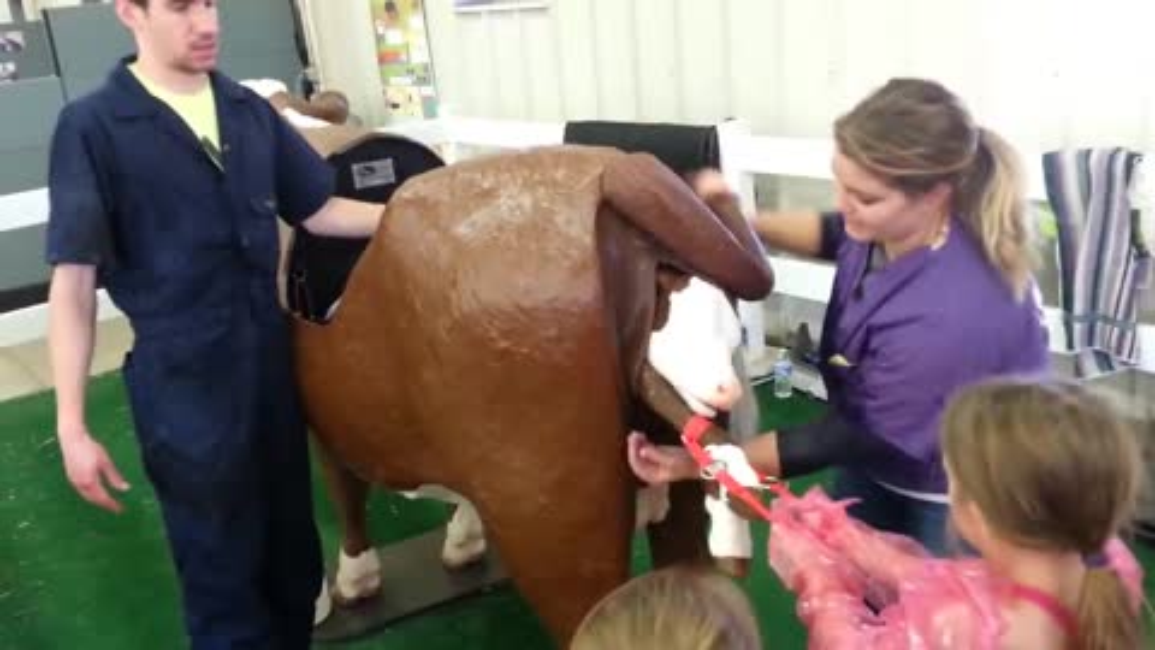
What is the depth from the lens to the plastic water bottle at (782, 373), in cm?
342.2
